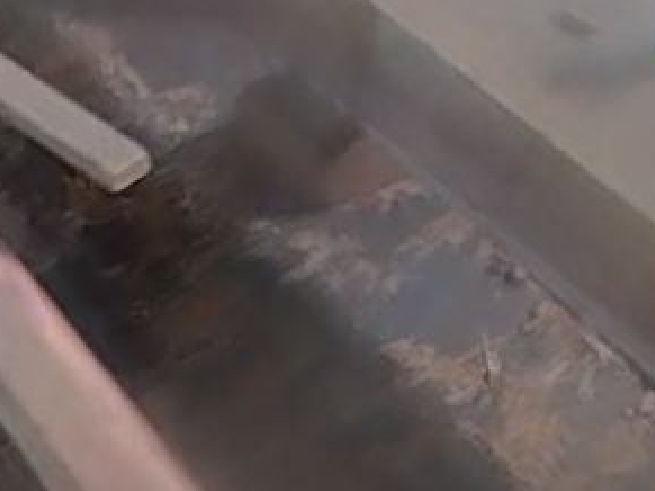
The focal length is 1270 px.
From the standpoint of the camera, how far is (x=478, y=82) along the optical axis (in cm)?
111.7

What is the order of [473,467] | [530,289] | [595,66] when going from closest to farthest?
[595,66] < [473,467] < [530,289]

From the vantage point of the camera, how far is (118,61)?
5.624 feet

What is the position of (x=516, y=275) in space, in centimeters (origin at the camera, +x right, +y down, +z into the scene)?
(21.3, 3.4, 142.4)

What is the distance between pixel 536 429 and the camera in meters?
1.32

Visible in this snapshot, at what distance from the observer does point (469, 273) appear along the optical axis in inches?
57.48

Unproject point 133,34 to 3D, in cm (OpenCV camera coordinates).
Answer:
(-25.0, -27.3, 170.3)

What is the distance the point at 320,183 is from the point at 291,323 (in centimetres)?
18.3

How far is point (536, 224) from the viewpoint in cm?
112.3

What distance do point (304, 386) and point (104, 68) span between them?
0.62m

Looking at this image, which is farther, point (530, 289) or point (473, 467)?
point (530, 289)

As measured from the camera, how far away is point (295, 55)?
143.6cm

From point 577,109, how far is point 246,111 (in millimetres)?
549

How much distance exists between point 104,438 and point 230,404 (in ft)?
1.57

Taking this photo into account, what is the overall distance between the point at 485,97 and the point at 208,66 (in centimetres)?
55.5

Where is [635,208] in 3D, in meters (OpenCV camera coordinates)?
(0.249, -0.031, 1.016)

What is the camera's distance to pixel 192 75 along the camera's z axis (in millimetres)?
1618

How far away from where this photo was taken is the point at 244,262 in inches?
55.85

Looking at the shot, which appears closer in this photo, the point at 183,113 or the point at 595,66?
the point at 595,66

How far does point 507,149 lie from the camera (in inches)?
44.39

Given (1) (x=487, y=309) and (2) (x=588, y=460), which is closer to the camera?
(2) (x=588, y=460)

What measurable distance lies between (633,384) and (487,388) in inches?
6.16

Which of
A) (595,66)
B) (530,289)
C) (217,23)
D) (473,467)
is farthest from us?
(217,23)
